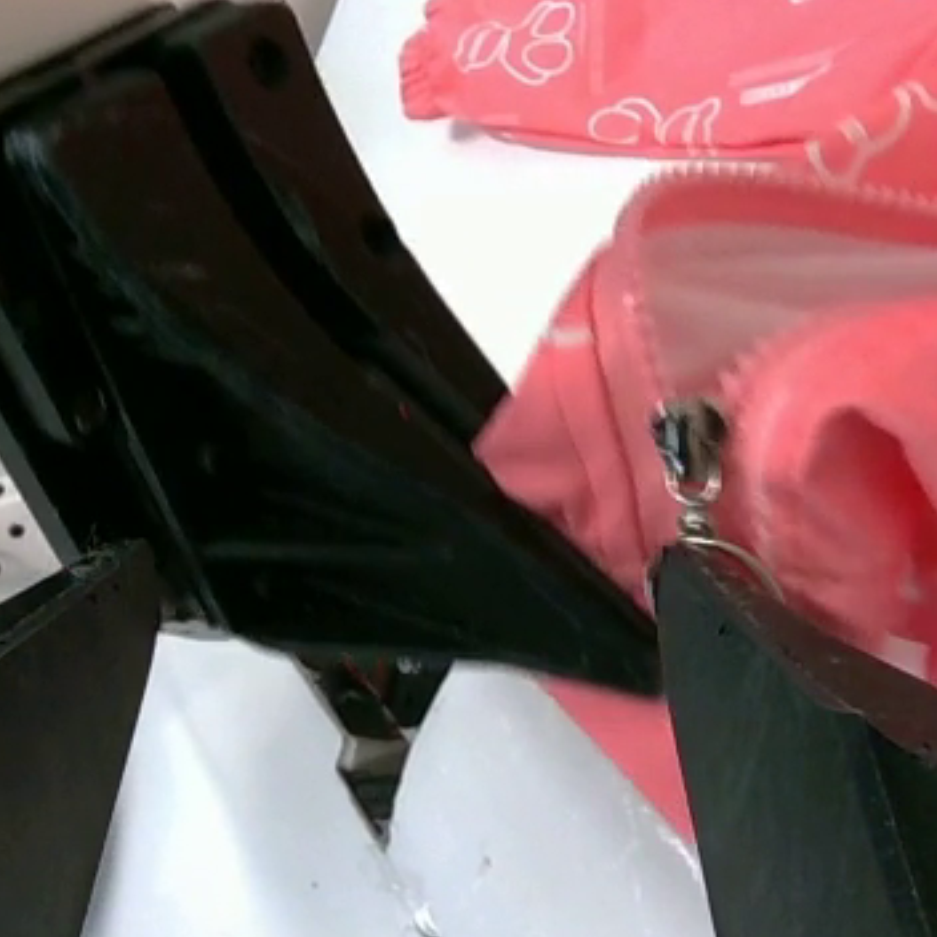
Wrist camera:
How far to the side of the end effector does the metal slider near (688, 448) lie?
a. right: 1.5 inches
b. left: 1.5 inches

a

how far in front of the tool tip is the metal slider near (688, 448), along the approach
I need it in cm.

0.8 centimeters

